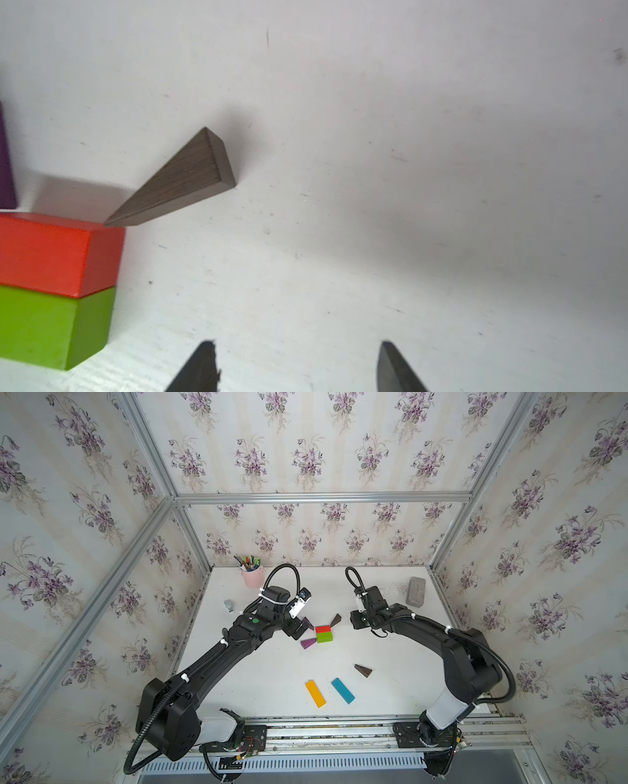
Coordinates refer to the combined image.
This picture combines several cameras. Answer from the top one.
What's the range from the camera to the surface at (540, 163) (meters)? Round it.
0.18m.
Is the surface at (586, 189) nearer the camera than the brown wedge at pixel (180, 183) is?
No.
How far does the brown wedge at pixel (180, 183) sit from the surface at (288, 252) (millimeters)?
64mm.
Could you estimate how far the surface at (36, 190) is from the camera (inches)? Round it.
7in.
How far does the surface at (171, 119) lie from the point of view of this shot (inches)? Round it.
7in.
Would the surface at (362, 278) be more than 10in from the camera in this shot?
No.
